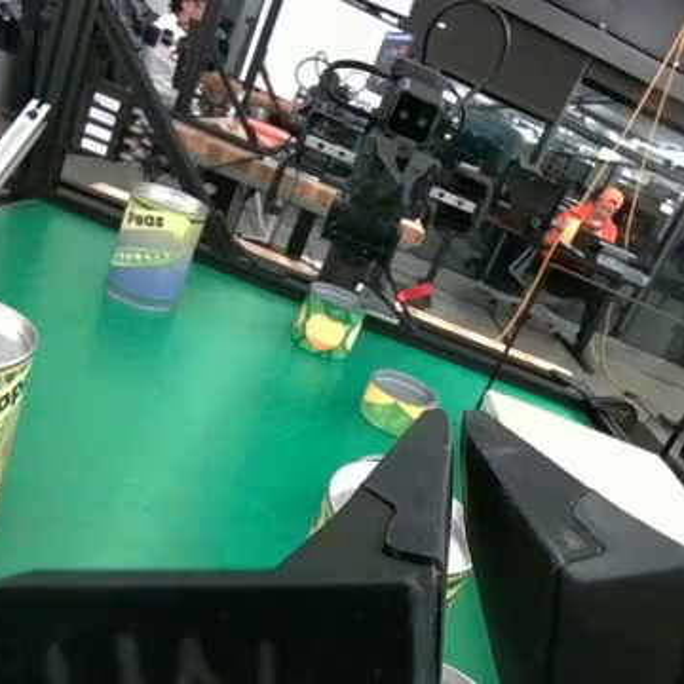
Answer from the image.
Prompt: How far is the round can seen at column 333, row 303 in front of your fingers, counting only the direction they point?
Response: 41.7 cm

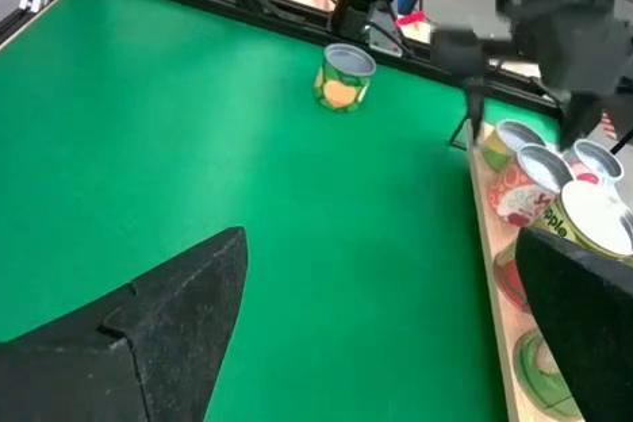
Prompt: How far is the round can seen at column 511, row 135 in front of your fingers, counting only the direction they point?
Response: 39.1 cm

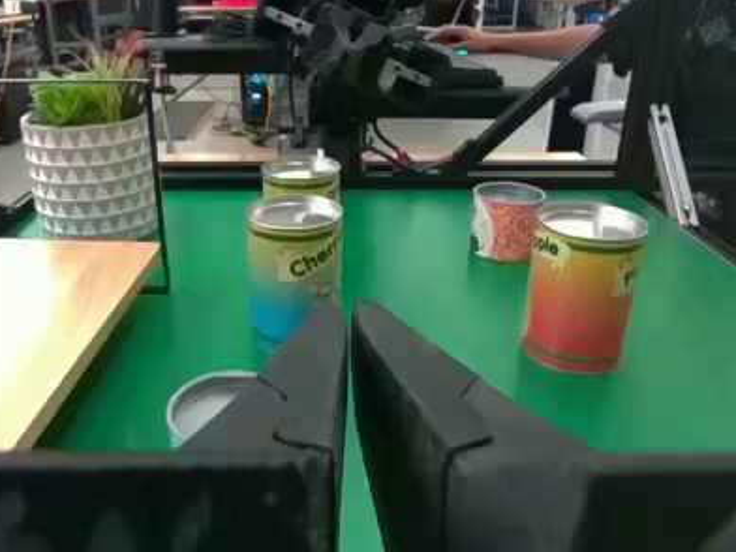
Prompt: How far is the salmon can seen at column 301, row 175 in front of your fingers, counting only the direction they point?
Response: 41.1 cm

